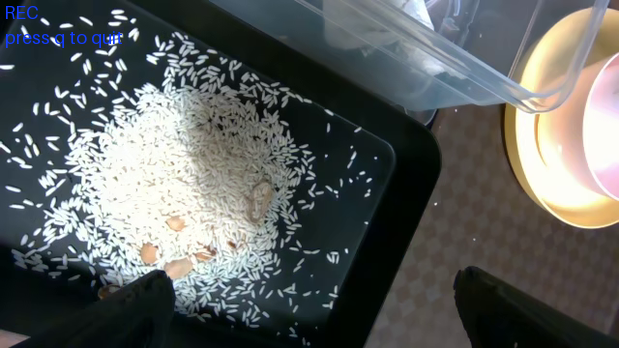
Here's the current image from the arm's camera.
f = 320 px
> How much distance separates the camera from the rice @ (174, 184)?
Around 19.6 cm.
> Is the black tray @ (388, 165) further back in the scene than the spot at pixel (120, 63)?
Yep.
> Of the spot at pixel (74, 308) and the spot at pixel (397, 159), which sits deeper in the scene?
The spot at pixel (397, 159).
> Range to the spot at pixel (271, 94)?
Around 21.0 cm.
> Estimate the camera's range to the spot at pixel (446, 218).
Around 25.3 cm.
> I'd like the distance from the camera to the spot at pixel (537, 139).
Around 26.6 cm.
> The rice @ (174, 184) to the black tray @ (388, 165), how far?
Around 15.0 cm.
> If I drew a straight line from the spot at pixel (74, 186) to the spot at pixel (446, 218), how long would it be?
Around 25.9 cm.
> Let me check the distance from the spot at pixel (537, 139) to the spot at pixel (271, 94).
Around 22.8 cm.
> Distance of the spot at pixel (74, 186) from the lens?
Around 18.3 cm.
